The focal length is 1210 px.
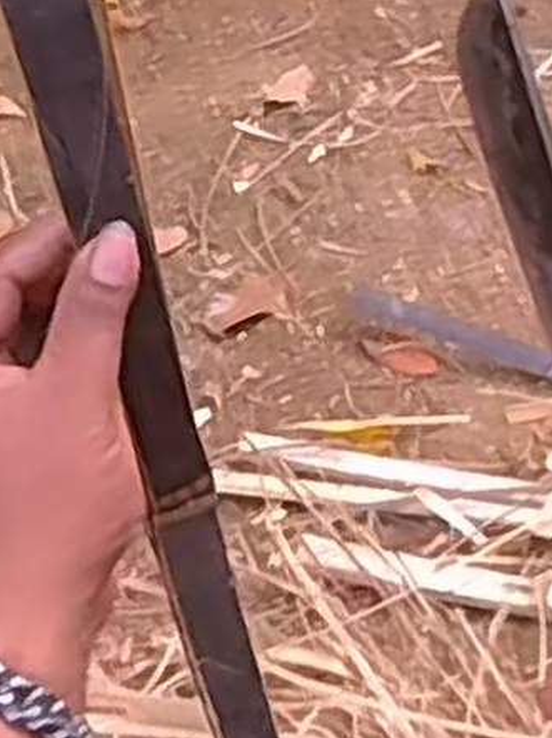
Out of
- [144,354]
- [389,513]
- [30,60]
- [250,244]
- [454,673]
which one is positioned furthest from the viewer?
[250,244]

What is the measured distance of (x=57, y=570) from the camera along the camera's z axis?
385 mm

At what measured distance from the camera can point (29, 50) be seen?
1.168 ft

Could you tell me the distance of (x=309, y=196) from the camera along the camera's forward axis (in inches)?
65.55

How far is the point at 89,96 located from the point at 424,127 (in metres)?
1.447

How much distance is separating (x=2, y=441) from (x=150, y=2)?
1.834 m

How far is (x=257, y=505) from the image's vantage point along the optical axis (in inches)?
49.82

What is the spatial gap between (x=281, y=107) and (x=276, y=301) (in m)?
0.456

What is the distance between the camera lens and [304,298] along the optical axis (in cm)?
150.4

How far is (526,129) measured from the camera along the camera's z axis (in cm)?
36.6

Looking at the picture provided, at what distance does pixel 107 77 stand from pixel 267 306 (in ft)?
3.707

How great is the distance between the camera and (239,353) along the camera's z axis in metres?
1.446

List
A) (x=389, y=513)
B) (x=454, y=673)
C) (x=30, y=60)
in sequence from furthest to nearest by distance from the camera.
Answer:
(x=389, y=513), (x=454, y=673), (x=30, y=60)

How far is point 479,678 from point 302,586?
177 mm

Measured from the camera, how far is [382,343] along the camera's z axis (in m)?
1.436

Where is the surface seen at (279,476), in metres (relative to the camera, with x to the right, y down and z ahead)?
(0.005, 0.105, 1.267)

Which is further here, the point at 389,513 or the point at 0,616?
the point at 389,513

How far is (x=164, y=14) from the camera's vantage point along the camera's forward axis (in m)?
2.066

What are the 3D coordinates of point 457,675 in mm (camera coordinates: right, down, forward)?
(153, 251, 1052)

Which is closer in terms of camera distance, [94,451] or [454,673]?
[94,451]

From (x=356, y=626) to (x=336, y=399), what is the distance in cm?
33.4

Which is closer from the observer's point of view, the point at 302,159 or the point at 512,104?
the point at 512,104

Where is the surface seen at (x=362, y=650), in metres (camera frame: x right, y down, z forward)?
(0.075, 0.232, 1.065)
